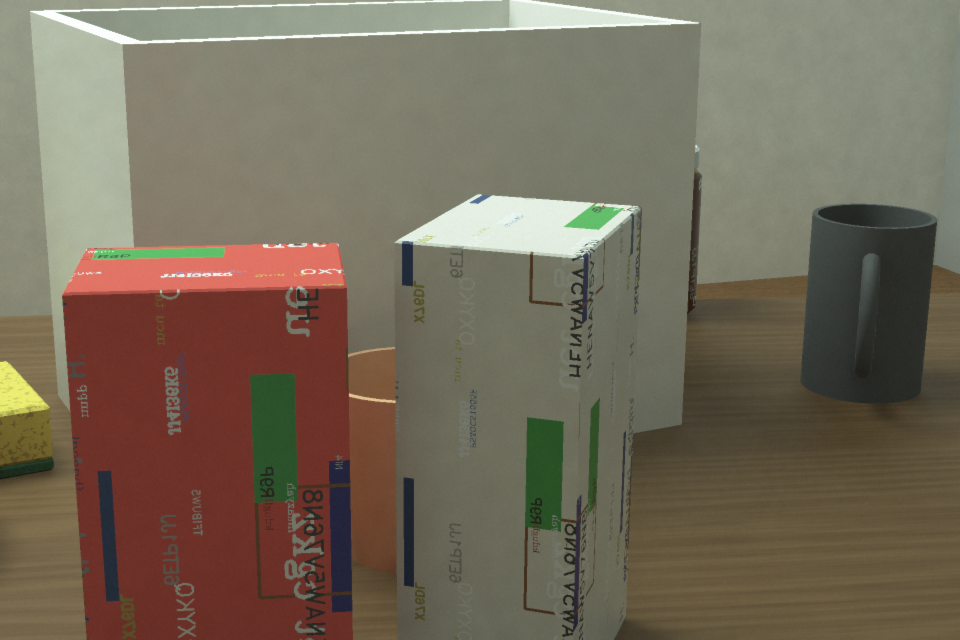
Operator: Which is nearer to the camera, would you say: the box seen at x=515, y=419 or the mug seen at x=867, y=302?
Robot: Should be the box.
Operator: How far would I have to move to get from the point at x=21, y=131 to the mug seen at x=867, y=302 in a straight line, in mm?
Robot: 2709 mm or so.
Operator: Can you see whether the point at x=422, y=155 or the point at x=151, y=33 is farther from the camera?
Robot: The point at x=151, y=33.
Operator: Is the point at x=160, y=299 less than 1000 mm away from where the picture was taken?
Robot: yes
Operator: How far does the point at x=21, y=131 lie from the point of view of this shot, in mm?
Robot: About 3203 mm.
Operator: does the point at x=134, y=229 exceed 2000 mm in distance from the camera
Robot: no
